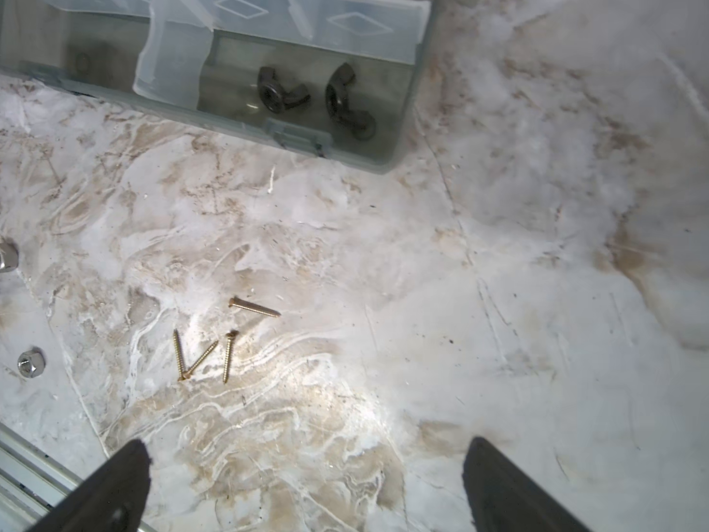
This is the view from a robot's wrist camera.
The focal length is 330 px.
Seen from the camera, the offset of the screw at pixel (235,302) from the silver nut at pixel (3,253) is 9 inches right, 1 inch down and 2 inches back.
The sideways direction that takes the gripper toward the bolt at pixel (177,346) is left.
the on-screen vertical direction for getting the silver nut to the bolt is down
